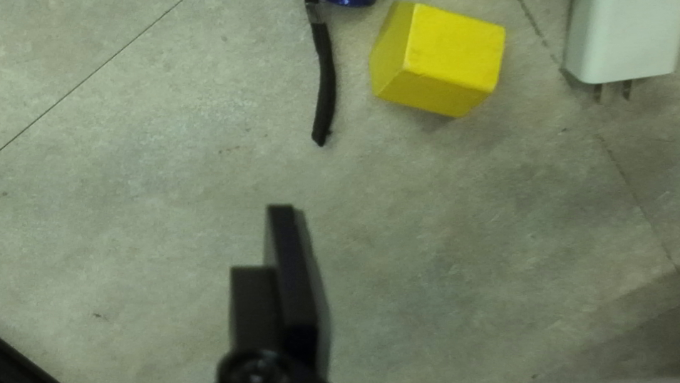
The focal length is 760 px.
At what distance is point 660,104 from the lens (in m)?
0.39

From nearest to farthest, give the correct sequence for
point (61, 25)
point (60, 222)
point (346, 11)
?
1. point (61, 25)
2. point (346, 11)
3. point (60, 222)

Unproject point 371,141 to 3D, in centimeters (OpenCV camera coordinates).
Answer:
(1.3, -2.3, 36.6)

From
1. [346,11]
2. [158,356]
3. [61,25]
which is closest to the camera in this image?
[61,25]

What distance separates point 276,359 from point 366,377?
350mm

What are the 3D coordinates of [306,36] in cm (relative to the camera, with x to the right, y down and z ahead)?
(-1.5, -6.7, 33.2)

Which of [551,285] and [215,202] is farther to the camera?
[551,285]

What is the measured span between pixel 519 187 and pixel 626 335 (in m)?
0.13

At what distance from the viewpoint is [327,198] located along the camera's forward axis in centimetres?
37.8

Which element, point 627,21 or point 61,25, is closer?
point 61,25

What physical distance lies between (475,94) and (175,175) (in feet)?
0.45

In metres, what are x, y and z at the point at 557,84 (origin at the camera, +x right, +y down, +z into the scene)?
(0.095, -0.048, 0.368)

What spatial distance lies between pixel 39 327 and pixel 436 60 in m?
0.24

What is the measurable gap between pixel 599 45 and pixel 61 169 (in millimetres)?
238

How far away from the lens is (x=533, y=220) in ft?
1.34

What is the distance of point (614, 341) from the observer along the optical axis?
46.8 cm

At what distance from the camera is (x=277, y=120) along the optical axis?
1.151 ft

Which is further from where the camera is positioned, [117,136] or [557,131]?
[557,131]

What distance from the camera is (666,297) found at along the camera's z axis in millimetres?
455

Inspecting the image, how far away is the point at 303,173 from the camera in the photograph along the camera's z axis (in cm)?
36.8

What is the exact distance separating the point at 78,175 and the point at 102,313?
0.281 ft

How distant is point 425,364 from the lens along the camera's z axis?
0.45 meters

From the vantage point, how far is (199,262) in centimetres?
38.3
